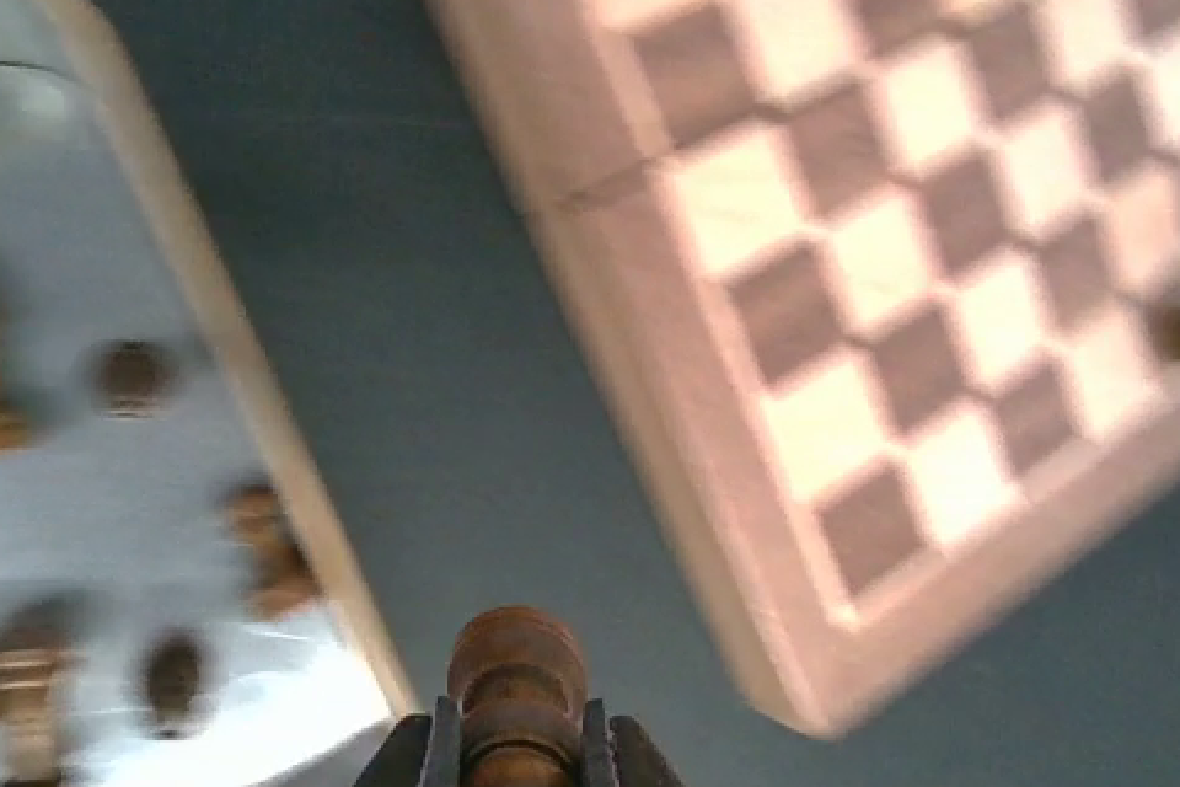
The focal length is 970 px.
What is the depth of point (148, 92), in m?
0.198
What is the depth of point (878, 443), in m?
0.239
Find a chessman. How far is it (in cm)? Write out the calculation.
Location: (259, 525)
Endpoints: (238, 493), (290, 610)
Size in the image = sqrt((290 - 238)**2 + (610 - 493)**2) = 128 px
Actual size ~ 2.6 cm
Distance from the camera = focal length * actual size / size in the image = 970 * 2.6 / 128 = 19.7 cm
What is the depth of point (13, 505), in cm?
18.9
